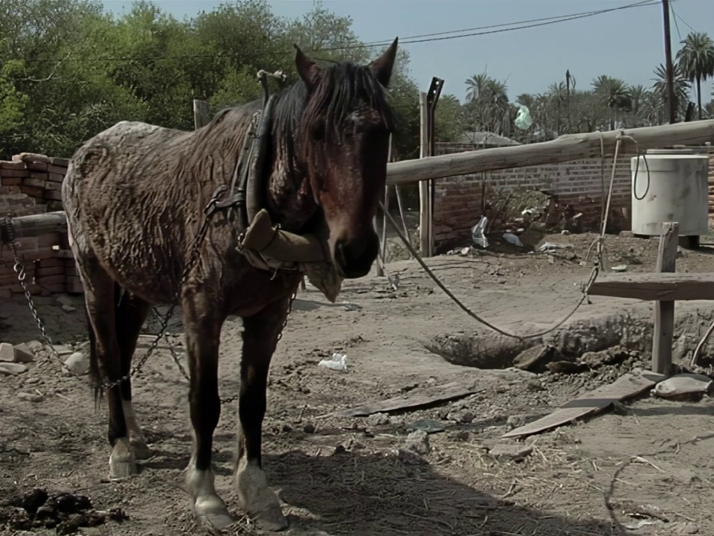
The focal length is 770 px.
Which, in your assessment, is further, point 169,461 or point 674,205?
point 674,205

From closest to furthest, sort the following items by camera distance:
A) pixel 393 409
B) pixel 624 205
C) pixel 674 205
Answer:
pixel 393 409, pixel 674 205, pixel 624 205

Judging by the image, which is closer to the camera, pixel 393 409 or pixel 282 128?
pixel 282 128

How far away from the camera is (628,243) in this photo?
46.4ft

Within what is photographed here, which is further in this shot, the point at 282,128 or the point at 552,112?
the point at 552,112

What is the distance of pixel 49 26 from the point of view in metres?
28.5

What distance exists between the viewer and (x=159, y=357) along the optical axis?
275 inches

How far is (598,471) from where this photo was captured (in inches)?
176

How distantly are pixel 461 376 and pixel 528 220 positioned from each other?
30.1 feet

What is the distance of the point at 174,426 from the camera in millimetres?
5258

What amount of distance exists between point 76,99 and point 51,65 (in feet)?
7.43

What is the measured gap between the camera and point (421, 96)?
1257 cm

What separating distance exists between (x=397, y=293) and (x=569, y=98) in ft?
102

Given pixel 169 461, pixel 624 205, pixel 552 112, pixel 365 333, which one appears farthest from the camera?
pixel 552 112

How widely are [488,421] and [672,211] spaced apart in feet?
32.8

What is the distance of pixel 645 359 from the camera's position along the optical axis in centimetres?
714

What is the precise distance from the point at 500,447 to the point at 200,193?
8.26 feet

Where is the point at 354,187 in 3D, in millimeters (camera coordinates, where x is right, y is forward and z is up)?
(-9, 2857, 296)

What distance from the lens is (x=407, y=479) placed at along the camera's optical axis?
14.0ft

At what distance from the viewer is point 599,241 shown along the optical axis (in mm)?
5766

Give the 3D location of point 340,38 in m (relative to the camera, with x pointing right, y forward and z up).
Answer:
(-0.76, 35.12, 10.45)

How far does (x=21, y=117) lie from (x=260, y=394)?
19.9 metres

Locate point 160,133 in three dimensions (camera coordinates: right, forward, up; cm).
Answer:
(-116, 457, 79)
